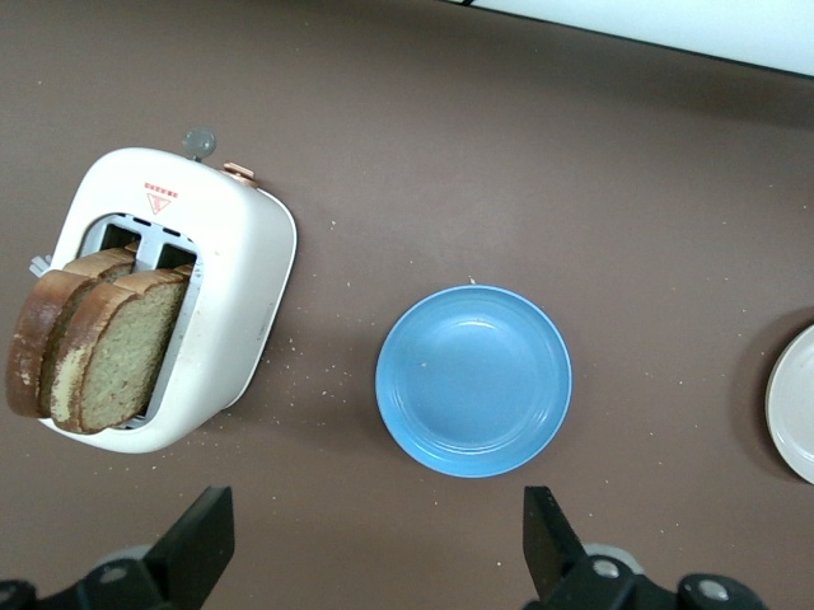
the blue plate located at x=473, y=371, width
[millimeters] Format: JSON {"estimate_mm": 197}
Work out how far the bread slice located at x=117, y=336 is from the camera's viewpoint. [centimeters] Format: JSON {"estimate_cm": 30}
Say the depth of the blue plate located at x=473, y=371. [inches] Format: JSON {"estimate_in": 20}
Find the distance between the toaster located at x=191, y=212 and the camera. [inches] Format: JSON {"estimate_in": 13}
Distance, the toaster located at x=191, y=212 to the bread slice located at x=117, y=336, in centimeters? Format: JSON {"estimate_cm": 10}
